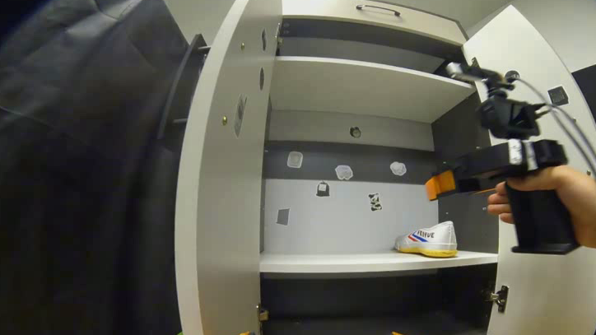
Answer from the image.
Input: Need the farther of the point at (x=201, y=180) and the point at (x=146, y=229) from the camera. Tell me briefly.
Output: That would be the point at (x=146, y=229).
Input: Is the point at (x=257, y=297) at a shallower depth than the point at (x=148, y=73)?
Output: Yes
Input: I want the one farther from the camera, the point at (x=220, y=76) or the point at (x=189, y=262). Tell me briefly.
Output: Farther: the point at (x=220, y=76)
Input: Not the pixel distance, the real one: how far is the point at (x=148, y=73) from the point at (x=189, y=262)? Tell me briefly.
Output: About 32.5 in, straight-line.
Input: How far from the point at (x=257, y=297) is the point at (x=201, y=180)? Tell me briefly.
Output: Looks like 9.8 in.
Input: For this image, determine the depth of the point at (x=263, y=188). Tell me briefly.
Output: Approximately 26.5 in.
